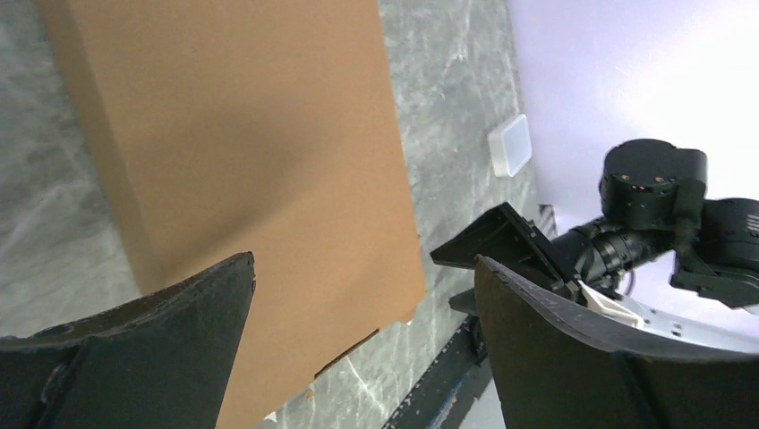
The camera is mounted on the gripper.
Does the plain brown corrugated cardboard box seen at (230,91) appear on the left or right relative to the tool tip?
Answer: left
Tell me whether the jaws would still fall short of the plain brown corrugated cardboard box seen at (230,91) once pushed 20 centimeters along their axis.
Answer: Nope.
